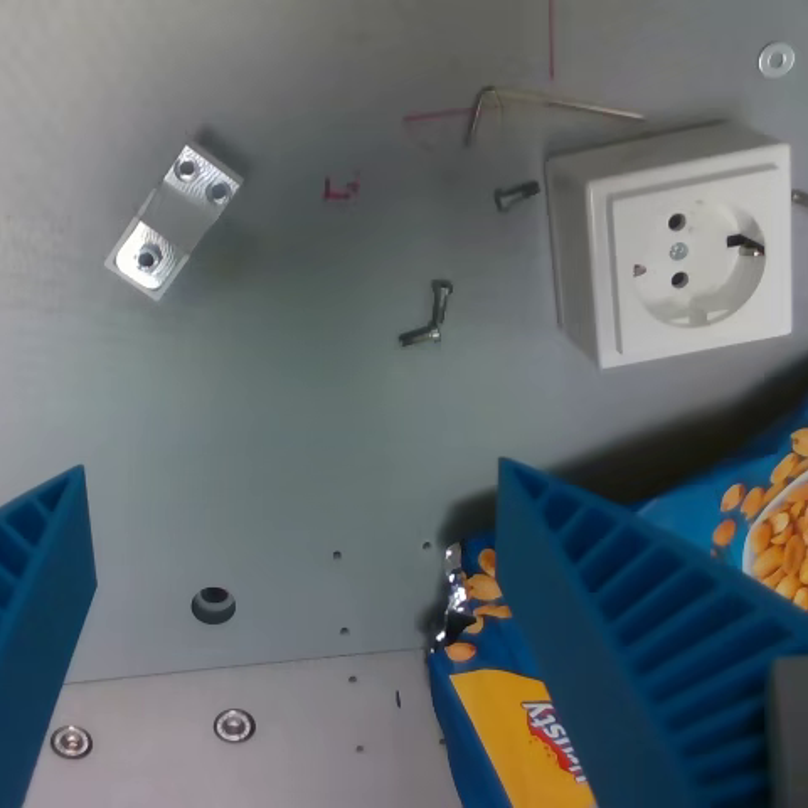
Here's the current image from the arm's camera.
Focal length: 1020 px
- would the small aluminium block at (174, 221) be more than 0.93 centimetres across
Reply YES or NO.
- YES
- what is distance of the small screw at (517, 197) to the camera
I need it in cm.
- About 36.0 centimetres from the camera.
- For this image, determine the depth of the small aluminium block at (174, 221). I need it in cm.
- Around 33.5 centimetres.
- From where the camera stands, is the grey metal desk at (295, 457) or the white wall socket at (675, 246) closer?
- The white wall socket is the nearer one.
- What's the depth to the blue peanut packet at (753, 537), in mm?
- The camera is 369 millimetres from the blue peanut packet at (753, 537).
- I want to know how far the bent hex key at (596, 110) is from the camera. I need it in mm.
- Estimated at 348 millimetres.
